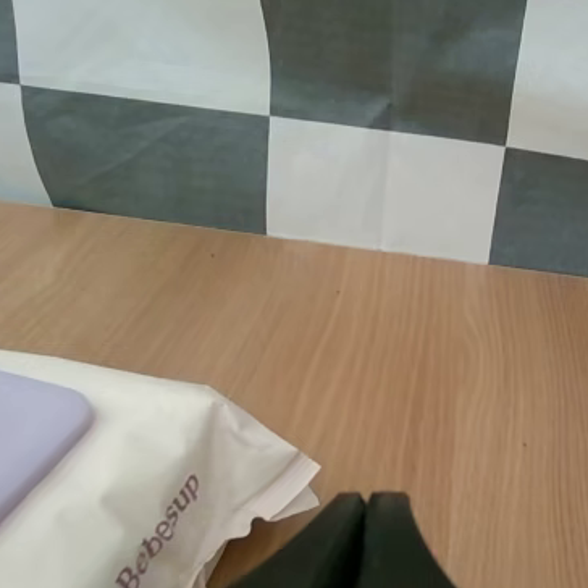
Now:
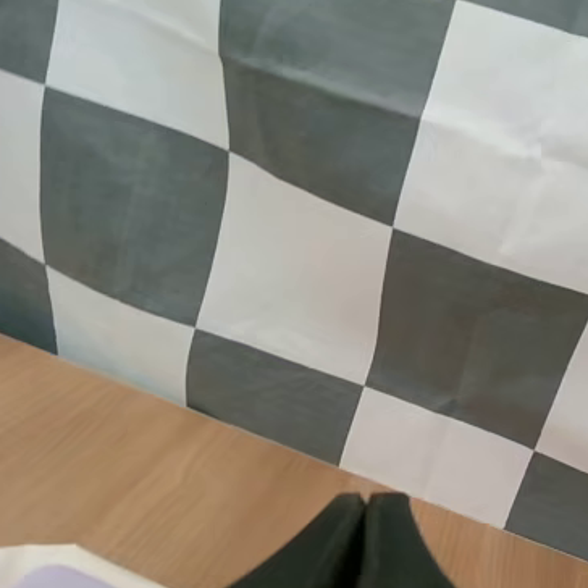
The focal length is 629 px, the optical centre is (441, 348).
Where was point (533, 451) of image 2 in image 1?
[505, 148]
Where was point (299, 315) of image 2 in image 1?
[153, 29]
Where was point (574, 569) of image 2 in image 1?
[584, 288]
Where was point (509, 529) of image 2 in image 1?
[495, 261]
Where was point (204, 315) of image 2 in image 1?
[26, 63]
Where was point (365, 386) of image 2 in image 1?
[271, 116]
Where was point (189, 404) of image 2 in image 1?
[54, 201]
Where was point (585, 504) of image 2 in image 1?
[583, 203]
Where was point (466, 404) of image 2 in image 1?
[405, 103]
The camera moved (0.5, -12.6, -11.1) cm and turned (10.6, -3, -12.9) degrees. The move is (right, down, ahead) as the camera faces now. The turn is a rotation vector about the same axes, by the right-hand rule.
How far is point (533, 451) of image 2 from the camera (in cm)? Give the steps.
Same point in image 1: (505, 148)
Lens distortion: small
Corrected for the turn = (505, 148) rotated by (-10.6, 3, 12.9) degrees = (564, 290)
Parallax in y = 290 − 451 = -161 px
Pixels from centre = 290 − 348 = -58 px
Depth = (focal length × move down − pixels from centre × move ahead) ÷ parallax = (629 × (-12.6) − (-58) × (-11.1)) ÷ (-161) = (-7925.4 − 643.8) ÷ (-161) = -8569.2 ÷ (-161) = 53.2 cm
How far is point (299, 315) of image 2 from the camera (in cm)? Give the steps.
Same point in image 1: (153, 29)
Lens distortion: small
Corrected for the turn = (153, 29) rotated by (-10.6, 3, 12.9) degrees = (270, 122)
Parallax in y = 122 − 315 = -193 px
Pixels from centre = 122 − 348 = -226 px
Depth = (focal length × move down − pixels from centre × move ahead) ÷ parallax = (629 × (-12.6) − (-226) × (-11.1)) ÷ (-193) = (-7925.4 − 2508.6) ÷ (-193) = -10434 ÷ (-193) = 54.1 cm
